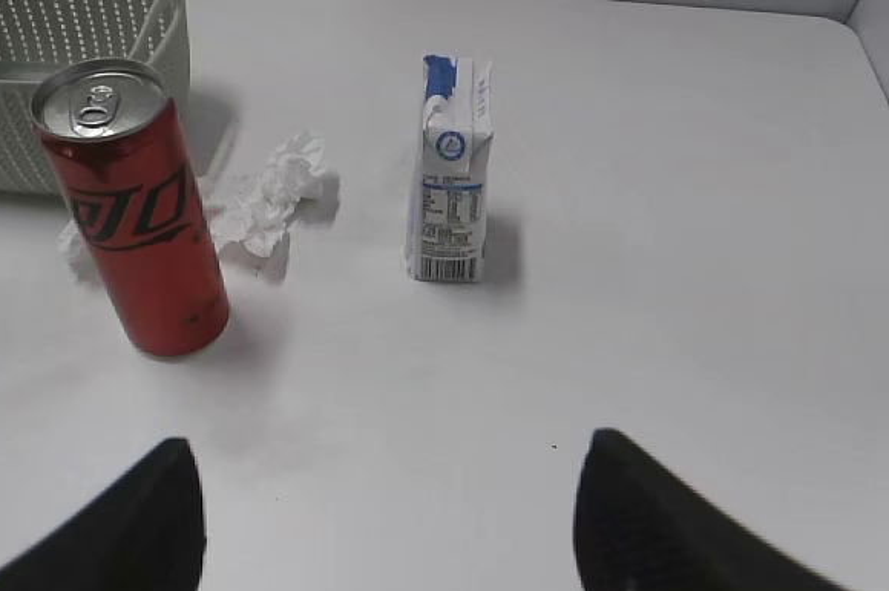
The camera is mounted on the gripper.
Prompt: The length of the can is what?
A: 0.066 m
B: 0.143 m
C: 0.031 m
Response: B: 0.143 m

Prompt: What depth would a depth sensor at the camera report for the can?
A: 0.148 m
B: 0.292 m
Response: B: 0.292 m

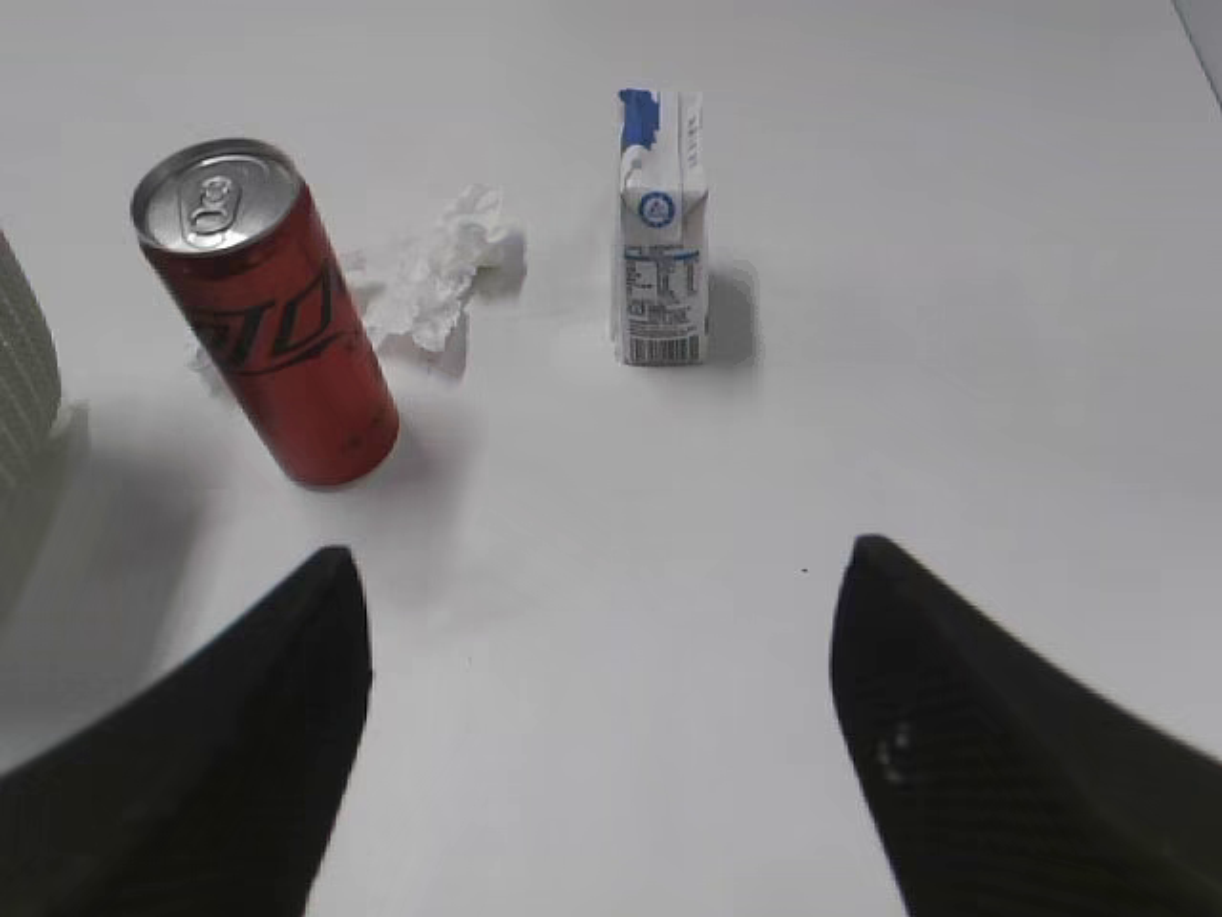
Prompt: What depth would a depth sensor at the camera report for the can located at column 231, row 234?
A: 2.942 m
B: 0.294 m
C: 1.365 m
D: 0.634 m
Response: B: 0.294 m

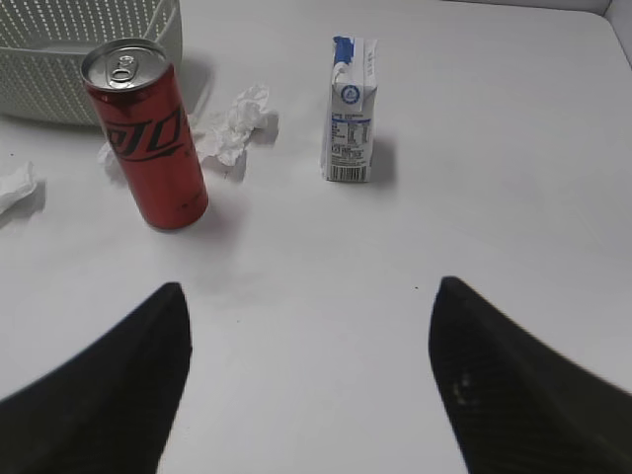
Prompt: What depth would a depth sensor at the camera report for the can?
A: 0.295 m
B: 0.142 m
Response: A: 0.295 m

